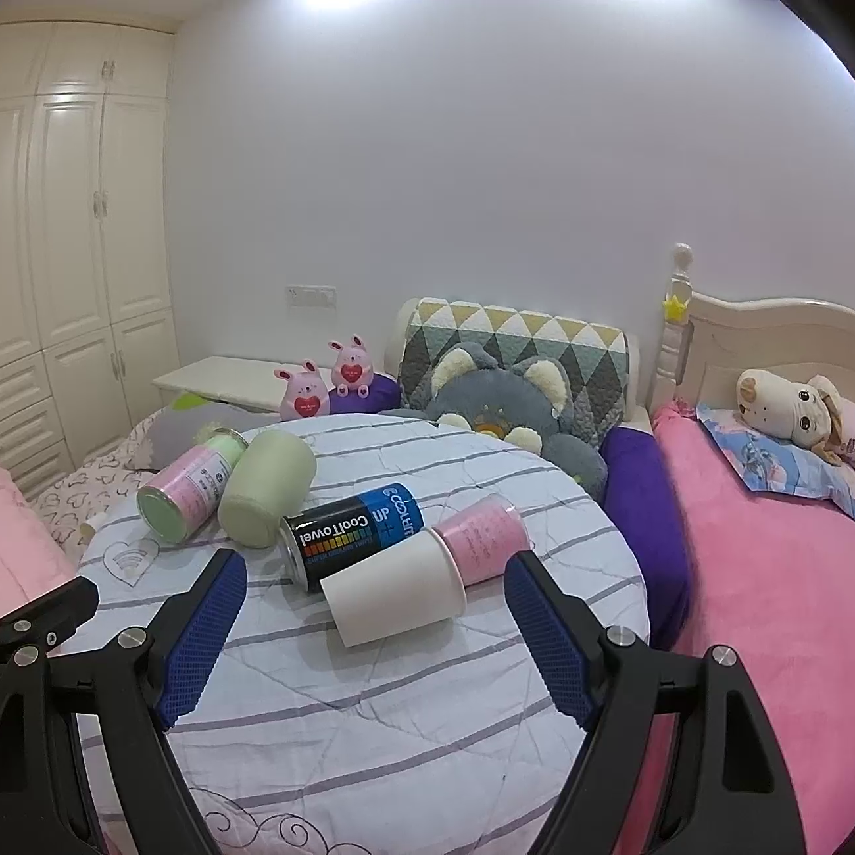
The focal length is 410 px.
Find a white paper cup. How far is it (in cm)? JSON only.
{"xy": [408, 586], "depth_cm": 25.5}
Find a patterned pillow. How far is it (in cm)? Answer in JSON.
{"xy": [590, 351], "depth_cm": 97.9}
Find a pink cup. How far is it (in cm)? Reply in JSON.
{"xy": [481, 535], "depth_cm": 30.3}
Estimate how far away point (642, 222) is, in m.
0.85
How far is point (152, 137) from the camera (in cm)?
138.5
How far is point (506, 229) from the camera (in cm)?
107.0
